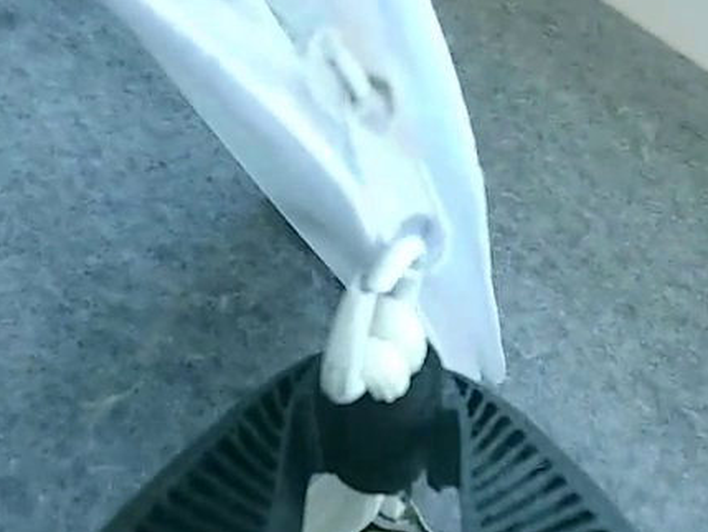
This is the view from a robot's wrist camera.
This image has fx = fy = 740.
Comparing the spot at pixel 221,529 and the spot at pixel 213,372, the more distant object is the spot at pixel 213,372.
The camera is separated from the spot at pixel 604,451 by 27 centimeters.
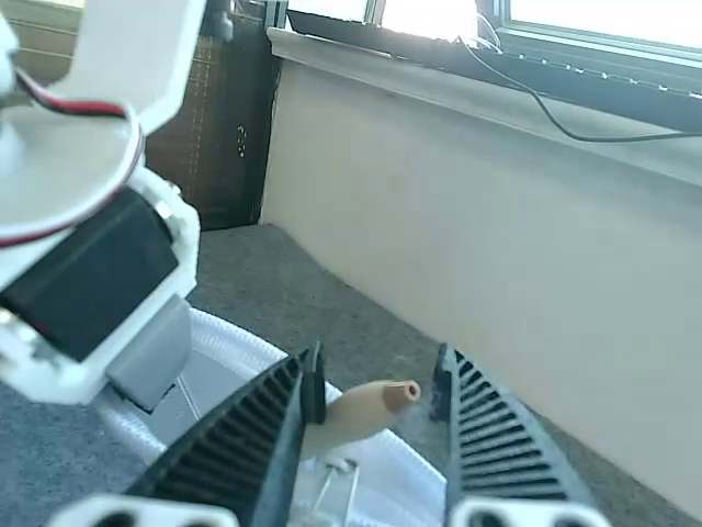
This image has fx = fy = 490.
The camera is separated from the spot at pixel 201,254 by 62 centimeters.
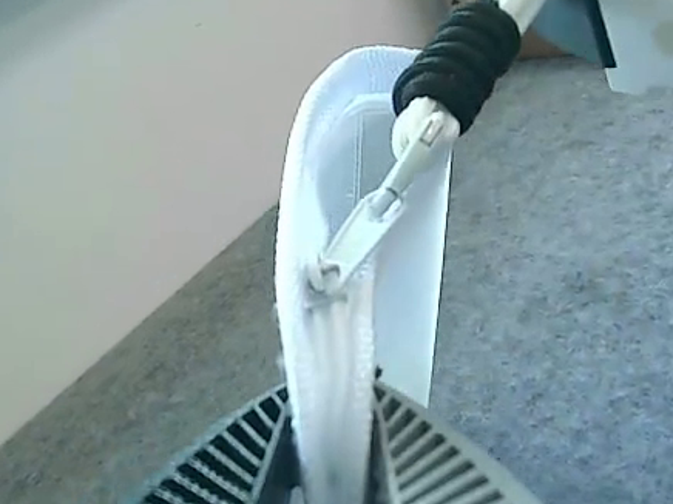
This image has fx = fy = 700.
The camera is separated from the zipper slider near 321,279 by 12 centimeters.
